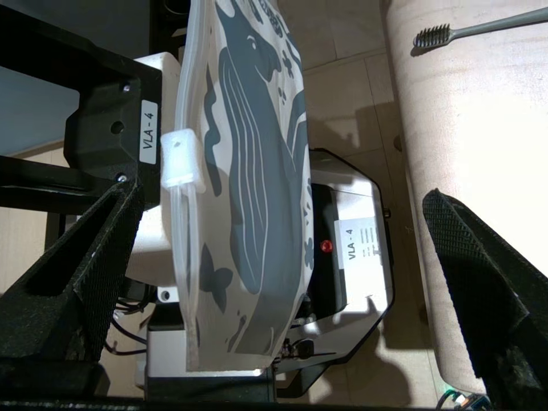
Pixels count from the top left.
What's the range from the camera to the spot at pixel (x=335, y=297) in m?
0.745

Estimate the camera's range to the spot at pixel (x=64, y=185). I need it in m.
0.174

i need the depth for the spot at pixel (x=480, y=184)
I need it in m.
0.249

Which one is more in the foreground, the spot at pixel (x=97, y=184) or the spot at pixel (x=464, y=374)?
spot at pixel (x=97, y=184)

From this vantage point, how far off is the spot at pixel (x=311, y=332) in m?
0.747

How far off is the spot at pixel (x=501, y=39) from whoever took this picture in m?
0.265

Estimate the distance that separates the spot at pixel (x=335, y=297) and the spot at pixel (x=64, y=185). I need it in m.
0.644

